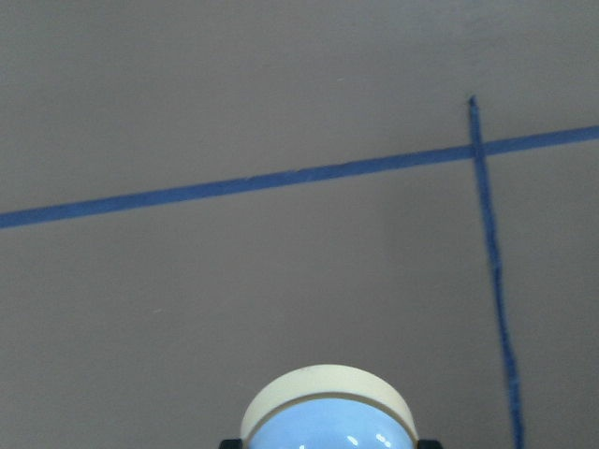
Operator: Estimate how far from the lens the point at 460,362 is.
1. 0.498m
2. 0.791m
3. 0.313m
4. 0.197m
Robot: 3
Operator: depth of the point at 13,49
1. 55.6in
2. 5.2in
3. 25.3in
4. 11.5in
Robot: 4
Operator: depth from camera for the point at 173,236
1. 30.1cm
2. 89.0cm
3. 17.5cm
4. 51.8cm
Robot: 1
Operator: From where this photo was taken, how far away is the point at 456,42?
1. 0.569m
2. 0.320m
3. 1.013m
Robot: 2
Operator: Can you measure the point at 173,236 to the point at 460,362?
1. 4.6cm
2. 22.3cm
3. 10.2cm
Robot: 2
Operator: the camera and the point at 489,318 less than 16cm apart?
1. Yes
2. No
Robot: 2
